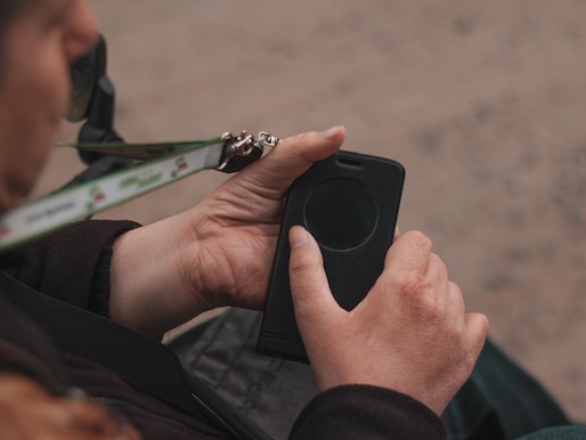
(1) Whats the length of the black phone case near <341, 237>
I need it in metres. Return JSON.
Solution: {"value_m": 0.142}
(2) For my lab report, what is the width of the black phone case near <341, 237>? I need it in metres. Return JSON.
Solution: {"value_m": 0.070}
(3) What's the circular camera cutout near <341, 213>'s width? I need it in metres. Return JSON.
Solution: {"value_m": 0.045}
